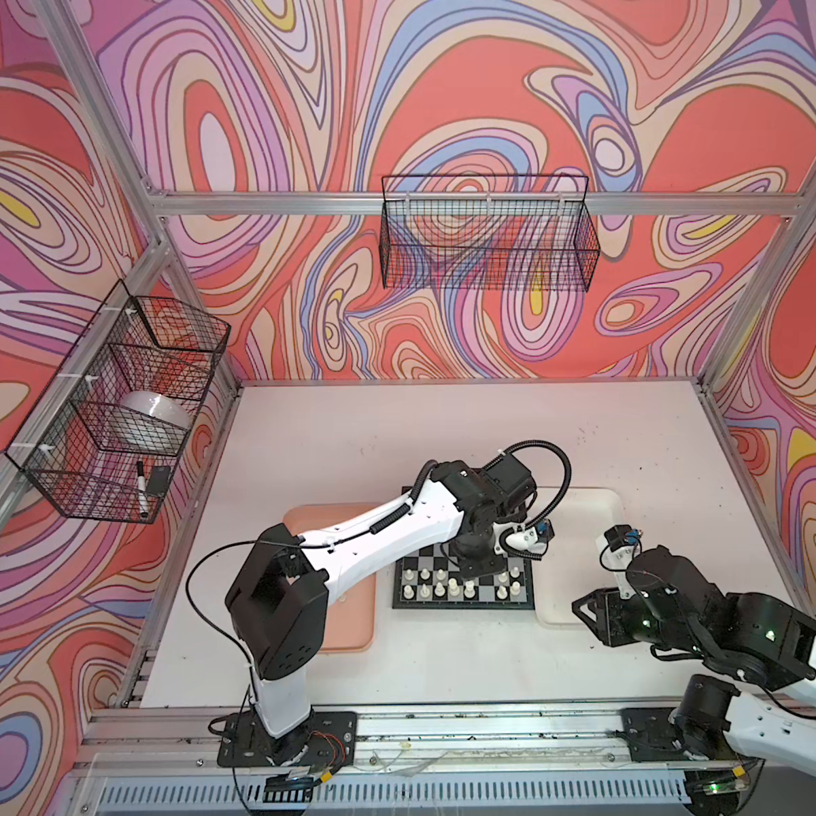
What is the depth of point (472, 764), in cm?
73.4
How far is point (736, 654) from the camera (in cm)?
49.5
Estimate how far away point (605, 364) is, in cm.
126.2
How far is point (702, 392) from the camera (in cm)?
127.6
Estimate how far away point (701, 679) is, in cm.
69.0
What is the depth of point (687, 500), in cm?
103.1
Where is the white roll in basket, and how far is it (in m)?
(149, 420), 0.711 m
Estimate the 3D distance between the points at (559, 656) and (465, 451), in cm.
45.3
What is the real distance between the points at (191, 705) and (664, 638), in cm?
70.5
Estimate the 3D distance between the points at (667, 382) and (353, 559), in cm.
105.6
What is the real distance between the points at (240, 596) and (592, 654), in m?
0.60
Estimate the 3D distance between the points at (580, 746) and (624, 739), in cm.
6.7
